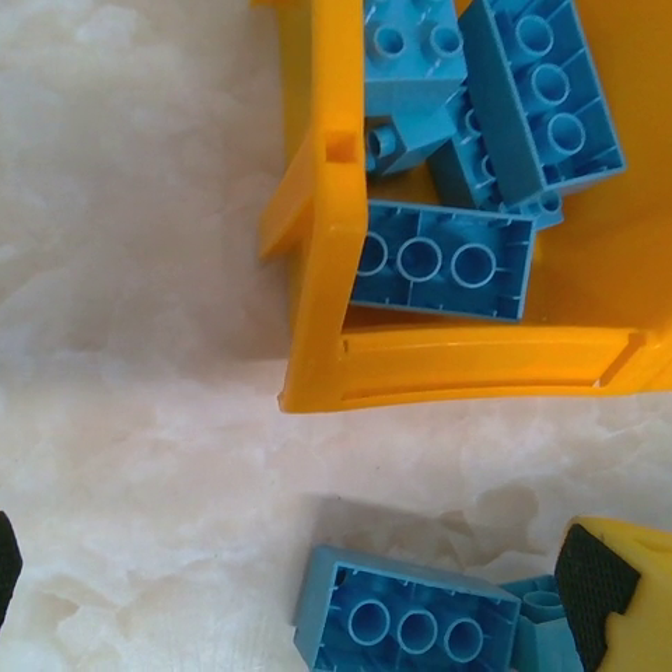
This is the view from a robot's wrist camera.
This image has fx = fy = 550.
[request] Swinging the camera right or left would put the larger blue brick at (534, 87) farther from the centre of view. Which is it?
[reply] Left.
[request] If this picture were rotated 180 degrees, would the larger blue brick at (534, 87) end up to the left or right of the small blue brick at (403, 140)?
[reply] Left.
